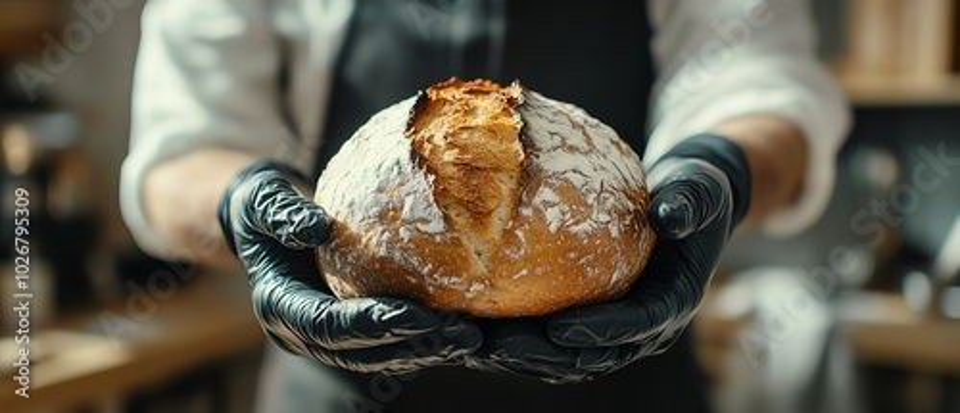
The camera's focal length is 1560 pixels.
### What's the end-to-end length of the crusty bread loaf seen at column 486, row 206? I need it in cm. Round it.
~20 cm

